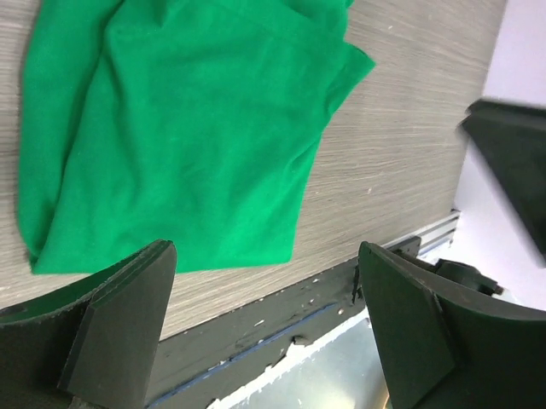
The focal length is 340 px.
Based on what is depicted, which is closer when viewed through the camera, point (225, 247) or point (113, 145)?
point (113, 145)

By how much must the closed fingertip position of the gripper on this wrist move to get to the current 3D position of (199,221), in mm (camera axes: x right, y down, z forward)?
(-49, -7, 84)

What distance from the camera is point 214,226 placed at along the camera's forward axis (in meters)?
0.24

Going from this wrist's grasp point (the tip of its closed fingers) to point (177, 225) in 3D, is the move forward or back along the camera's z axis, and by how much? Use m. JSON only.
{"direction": "forward", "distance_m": 0.076}

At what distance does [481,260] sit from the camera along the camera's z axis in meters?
0.73

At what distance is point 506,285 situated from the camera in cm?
70.1

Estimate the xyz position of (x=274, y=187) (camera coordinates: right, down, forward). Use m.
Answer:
(0.000, -0.015, 0.268)

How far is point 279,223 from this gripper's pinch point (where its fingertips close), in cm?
13.3

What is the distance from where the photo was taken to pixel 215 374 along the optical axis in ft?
1.10

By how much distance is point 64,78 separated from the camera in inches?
6.85

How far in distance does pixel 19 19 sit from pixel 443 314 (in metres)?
0.22

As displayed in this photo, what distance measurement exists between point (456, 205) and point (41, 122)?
777 mm

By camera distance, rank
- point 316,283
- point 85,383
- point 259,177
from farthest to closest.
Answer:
point 316,283 → point 259,177 → point 85,383

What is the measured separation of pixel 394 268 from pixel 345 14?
25.6cm

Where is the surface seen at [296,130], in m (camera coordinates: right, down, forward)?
(0.018, -0.060, 0.267)

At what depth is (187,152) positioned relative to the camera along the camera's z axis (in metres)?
0.21

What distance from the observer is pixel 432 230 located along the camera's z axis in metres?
0.66

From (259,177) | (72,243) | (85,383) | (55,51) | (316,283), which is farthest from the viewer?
(316,283)

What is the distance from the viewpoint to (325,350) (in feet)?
1.59

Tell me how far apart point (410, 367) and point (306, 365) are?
40.4 cm

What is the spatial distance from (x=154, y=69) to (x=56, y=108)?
0.184 feet

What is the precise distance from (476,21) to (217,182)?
21.19 inches

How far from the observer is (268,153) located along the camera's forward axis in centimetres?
25.7

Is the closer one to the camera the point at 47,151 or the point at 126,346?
the point at 126,346

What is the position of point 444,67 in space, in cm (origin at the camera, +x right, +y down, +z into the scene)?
(25.5, -20.7, 49.4)

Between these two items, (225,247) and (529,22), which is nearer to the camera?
(225,247)

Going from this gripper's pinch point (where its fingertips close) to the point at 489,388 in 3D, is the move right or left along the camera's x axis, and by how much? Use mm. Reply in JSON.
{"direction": "right", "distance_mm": 45}
